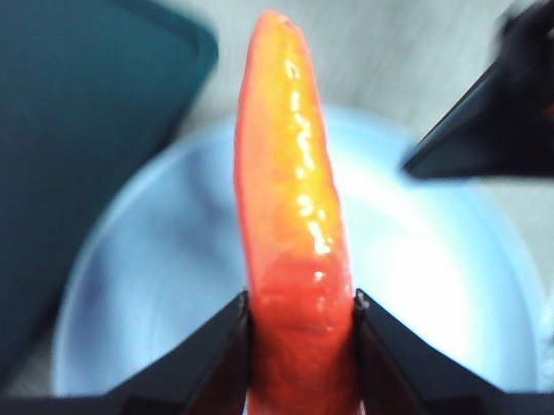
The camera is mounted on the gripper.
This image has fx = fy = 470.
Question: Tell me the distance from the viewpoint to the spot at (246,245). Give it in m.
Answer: 0.117 meters.

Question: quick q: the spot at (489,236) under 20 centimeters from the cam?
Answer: No.

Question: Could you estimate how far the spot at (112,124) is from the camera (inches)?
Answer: 11.0 inches.

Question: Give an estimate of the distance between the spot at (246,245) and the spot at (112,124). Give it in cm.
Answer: 19.4 centimeters.

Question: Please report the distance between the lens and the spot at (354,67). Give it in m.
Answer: 0.306 meters.

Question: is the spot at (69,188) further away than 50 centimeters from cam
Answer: No.

